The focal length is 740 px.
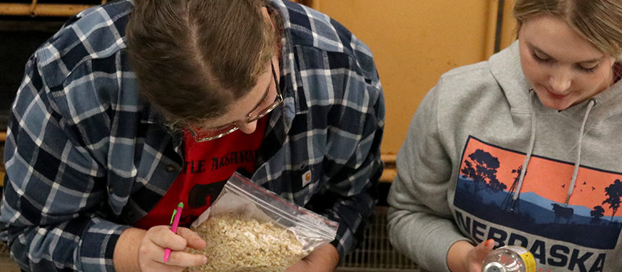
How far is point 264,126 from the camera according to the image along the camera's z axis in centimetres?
131

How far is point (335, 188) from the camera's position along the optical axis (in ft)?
4.80

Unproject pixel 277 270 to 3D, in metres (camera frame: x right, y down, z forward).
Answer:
(-0.06, 0.23, 1.27)

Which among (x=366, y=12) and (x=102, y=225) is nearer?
(x=102, y=225)

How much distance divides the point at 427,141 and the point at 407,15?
64.0 inches

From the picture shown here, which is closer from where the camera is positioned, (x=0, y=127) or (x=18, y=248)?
(x=18, y=248)

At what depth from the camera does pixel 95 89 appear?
1185 mm

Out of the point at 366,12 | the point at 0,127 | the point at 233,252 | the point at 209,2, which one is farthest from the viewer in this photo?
the point at 0,127

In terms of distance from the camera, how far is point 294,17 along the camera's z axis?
1303 mm

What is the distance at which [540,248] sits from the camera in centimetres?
126

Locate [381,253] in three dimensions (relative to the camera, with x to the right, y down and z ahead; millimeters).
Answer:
(304, 499, 3127)

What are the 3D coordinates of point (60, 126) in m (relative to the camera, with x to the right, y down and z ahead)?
(-0.40, -0.02, 1.21)

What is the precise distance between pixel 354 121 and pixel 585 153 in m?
0.41

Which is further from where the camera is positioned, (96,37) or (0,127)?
(0,127)

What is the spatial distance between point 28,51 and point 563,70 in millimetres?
2806

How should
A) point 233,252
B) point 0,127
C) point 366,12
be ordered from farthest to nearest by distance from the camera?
point 0,127, point 366,12, point 233,252

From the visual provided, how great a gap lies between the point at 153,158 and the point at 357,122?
367 mm

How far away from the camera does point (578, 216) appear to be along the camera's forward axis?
4.02ft

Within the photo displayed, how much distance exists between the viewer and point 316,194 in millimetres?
1483

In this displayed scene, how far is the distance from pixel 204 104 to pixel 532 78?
0.54m

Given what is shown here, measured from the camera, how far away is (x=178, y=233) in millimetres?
1208

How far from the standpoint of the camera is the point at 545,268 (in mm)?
1270

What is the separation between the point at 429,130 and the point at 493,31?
165 centimetres
